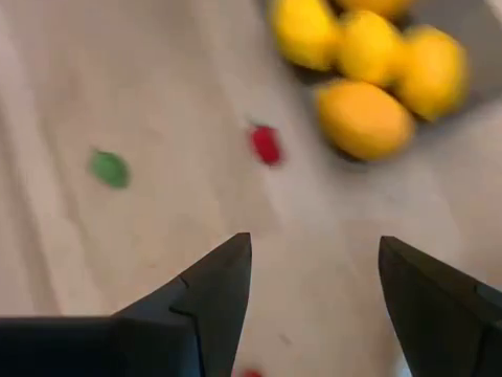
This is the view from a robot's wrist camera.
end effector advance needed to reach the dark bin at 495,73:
16.3 centimeters
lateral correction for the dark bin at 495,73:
right
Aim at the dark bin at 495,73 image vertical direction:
up
